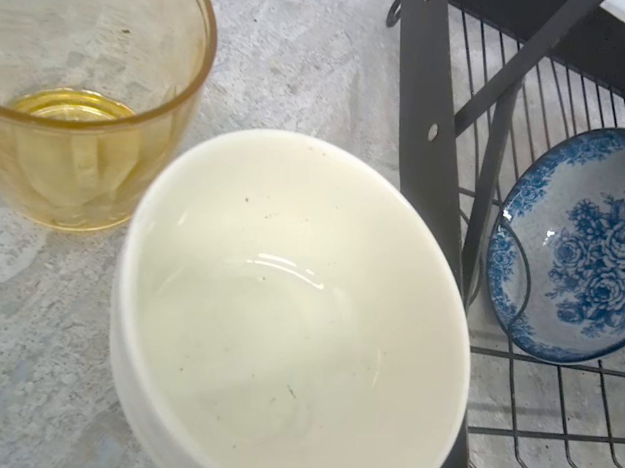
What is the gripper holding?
No gripper can be seen in the photo, so nothing is plainly being held.

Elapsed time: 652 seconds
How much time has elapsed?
652 seconds

Please tell me the depth of the blue-and-white bowl near <592, 244> as seen from the camera.
25.9 centimeters

What depth would a depth sensor at the camera report for the point at <447, 362>?
15.7 centimeters

In terms of distance to the camera, which is greater: the point at <535, 180> or the point at <381, 102>?
The point at <381, 102>

depth from camera for the point at <240, 94>
27.2 centimeters

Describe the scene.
A white bowl with a few dark specks inside sits in the foreground, with a yellow-tinted clear glass vessel at the upper left. On the right, a dish with a blue floral pattern is in a black metal wire rack. The surface beneath is mottled grey.

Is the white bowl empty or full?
Empty, apart from small specks

